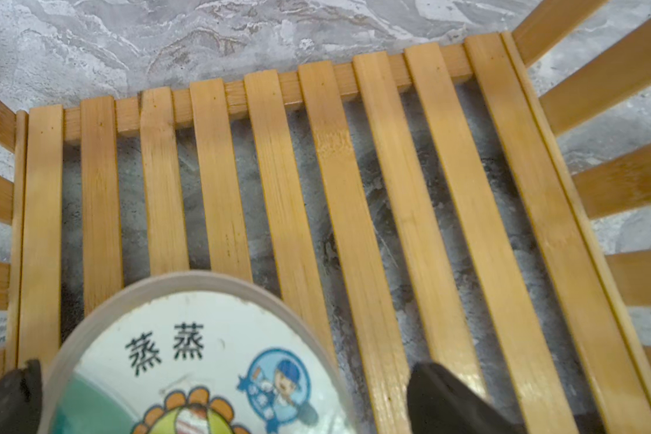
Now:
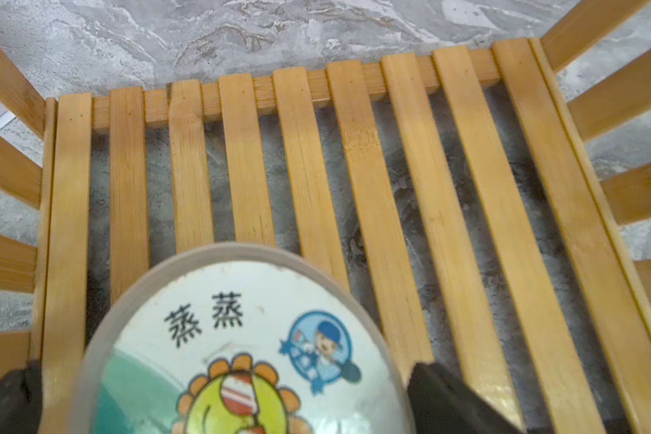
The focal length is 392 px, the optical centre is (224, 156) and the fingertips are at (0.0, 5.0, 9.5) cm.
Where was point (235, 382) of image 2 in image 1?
[190, 416]
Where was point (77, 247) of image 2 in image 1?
[51, 262]
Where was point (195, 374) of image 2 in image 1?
[152, 404]
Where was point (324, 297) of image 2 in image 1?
[286, 334]
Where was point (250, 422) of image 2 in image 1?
out of view
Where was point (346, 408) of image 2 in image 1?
out of view
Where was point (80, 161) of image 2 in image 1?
[51, 174]
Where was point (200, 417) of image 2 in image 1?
out of view
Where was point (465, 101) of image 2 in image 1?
[437, 98]
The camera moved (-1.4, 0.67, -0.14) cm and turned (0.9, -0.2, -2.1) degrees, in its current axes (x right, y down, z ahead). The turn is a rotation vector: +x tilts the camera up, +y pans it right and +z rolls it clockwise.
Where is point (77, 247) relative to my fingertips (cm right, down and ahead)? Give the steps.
In image 1: (51, 262)
Lens distortion: small
Corrected for the turn = (51, 262) rotated by (-0.9, 0.2, 2.1) degrees = (48, 262)
Parallax in x = 48 - 77 = -29 px
Pixels from centre = 48 - 224 = -176 px
Depth = (focal length × move right - pixels from centre × move ahead) / parallax = (392 × (-1.4) - (-176) × (-0.14)) / (-29) = (-548.8 - 24.64) / (-29) = -573.44 / (-29) = 19.8 cm
Right of the camera ≈ -7.4 cm
Down from the camera ≈ 4.3 cm
Offset = (right, down, depth) - fingertips = (-7.4, 4.3, 19.8) - (0.0, 5.0, 9.5) = (-7.4, -0.7, 10.3) cm
Between the fingers? no
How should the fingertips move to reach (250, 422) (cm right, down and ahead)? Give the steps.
In image 1: out of view, so can't triangulate
Estimated depth ≈ 8.8 cm
Right of the camera ≈ 0.6 cm
Down from the camera ≈ 5.6 cm
Offset = (right, down, depth) - fingertips = (0.6, 5.6, 8.8) - (0.0, 5.0, 9.5) = (0.6, 0.6, -0.7) cm
Between the fingers? yes
